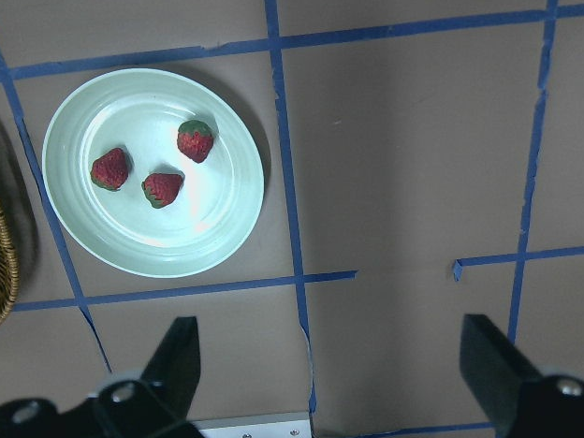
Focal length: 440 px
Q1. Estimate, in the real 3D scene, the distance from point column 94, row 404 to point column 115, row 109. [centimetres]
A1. 34.4 centimetres

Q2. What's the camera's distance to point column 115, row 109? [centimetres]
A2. 39.0 centimetres

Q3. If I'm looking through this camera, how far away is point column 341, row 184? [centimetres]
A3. 42.8 centimetres

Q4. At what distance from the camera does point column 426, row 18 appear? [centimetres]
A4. 37.0 centimetres

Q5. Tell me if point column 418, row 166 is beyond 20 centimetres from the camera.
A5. yes

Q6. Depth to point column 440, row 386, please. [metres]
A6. 0.534 metres

